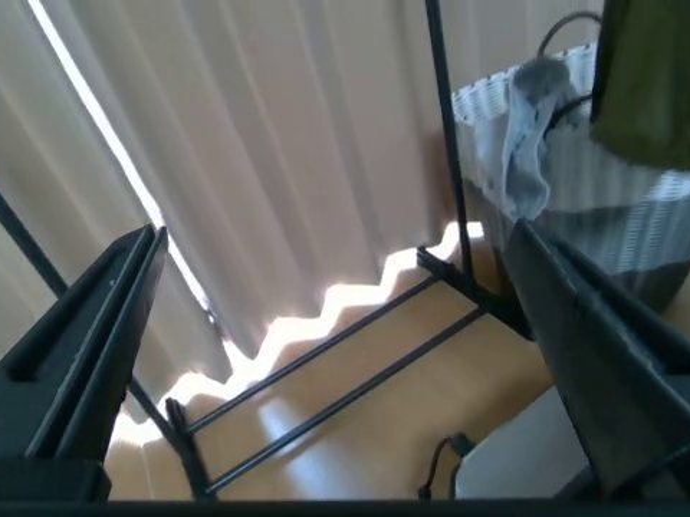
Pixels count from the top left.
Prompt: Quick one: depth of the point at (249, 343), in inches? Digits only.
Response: 43.0

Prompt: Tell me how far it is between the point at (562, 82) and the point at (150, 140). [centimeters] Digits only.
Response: 66.2

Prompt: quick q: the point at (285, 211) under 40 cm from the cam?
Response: No.

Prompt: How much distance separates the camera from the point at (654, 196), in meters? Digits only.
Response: 0.786

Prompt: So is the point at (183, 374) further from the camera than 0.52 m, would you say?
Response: Yes.

